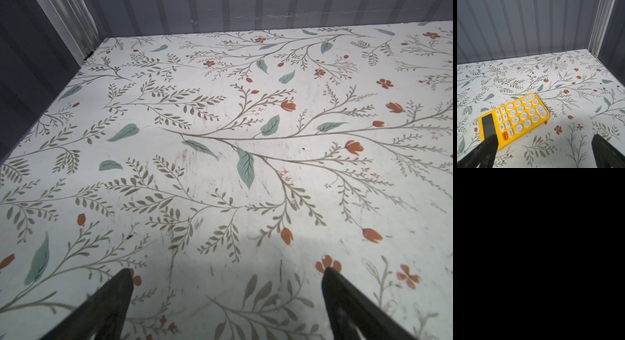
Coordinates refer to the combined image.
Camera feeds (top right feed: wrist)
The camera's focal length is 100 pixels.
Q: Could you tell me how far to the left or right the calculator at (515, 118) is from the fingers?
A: For the fingers to line up with the calculator at (515, 118), the hand should shift 63 millimetres to the left.
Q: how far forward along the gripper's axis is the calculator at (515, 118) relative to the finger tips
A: The forward distance from the fingertips along the gripper's axis to the calculator at (515, 118) is 96 millimetres.
